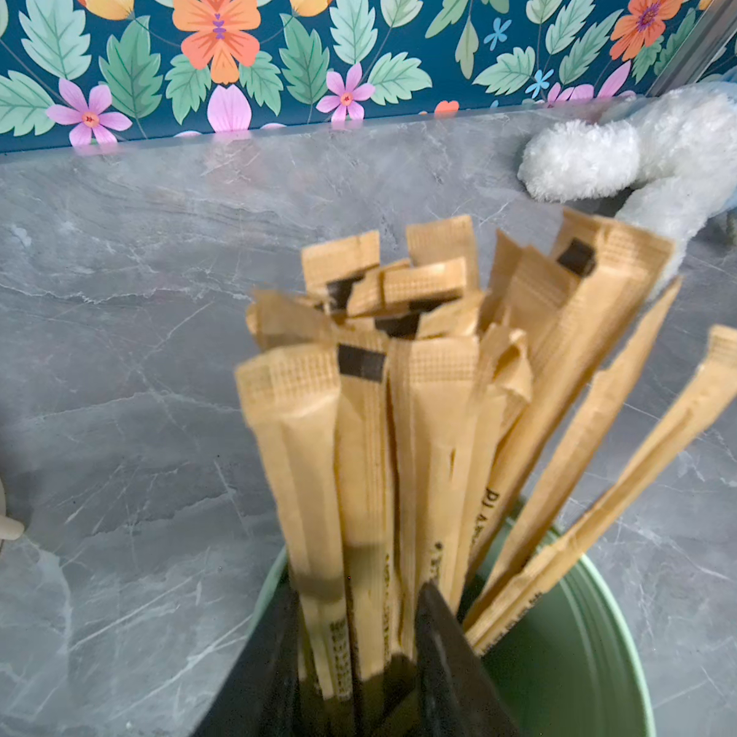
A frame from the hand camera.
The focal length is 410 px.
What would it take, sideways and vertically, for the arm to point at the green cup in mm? Translate 63mm right and 32mm down.
